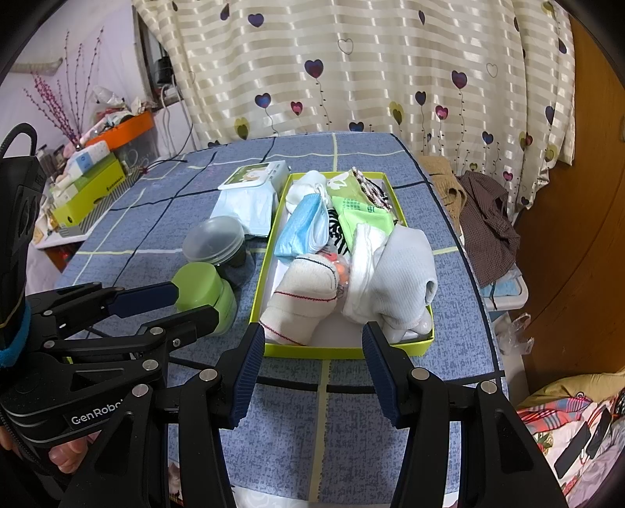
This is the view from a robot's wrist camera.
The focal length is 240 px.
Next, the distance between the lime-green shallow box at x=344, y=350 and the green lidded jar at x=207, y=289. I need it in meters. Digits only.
0.12
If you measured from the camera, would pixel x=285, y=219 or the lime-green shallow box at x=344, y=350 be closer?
lime-green shallow box at x=344, y=350
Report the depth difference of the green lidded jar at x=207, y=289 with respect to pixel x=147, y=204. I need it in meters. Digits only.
-0.26
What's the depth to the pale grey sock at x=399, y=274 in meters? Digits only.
0.18
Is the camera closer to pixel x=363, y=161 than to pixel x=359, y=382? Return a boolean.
false
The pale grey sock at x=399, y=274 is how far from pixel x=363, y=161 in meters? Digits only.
0.36
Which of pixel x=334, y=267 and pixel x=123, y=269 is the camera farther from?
pixel x=123, y=269
